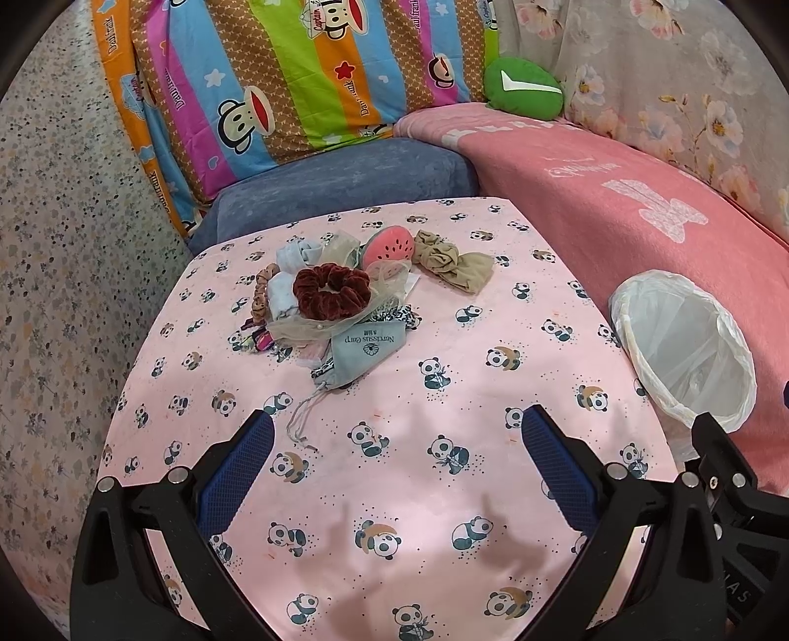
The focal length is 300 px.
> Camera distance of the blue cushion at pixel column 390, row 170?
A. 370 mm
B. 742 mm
B
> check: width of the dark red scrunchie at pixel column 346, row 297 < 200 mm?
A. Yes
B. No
A
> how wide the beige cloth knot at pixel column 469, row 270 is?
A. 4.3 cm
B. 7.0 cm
A
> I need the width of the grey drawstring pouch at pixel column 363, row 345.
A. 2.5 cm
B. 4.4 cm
B
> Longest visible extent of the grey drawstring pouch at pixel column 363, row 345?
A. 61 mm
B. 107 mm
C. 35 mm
B
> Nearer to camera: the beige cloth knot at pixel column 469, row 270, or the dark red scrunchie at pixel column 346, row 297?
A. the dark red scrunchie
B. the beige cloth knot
A
